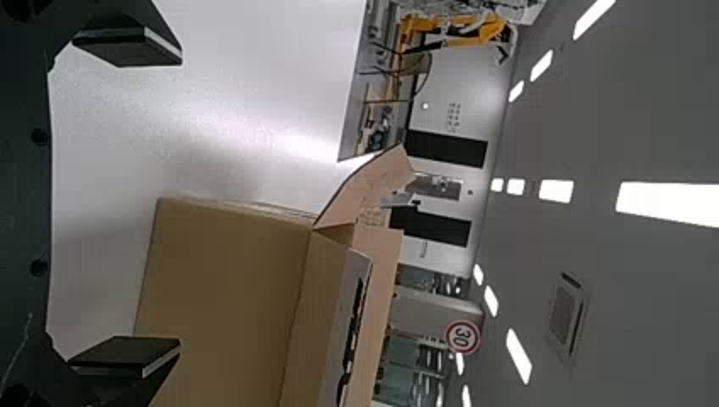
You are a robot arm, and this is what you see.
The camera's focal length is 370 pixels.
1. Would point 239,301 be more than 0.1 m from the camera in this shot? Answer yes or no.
yes
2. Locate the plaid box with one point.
This image doesn't seem to have a plaid box in it.
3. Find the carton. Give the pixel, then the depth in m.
228,297, 0.214 m
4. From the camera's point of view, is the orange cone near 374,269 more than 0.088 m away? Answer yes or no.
I can't answer that: there isn't an orange cone in the photo.
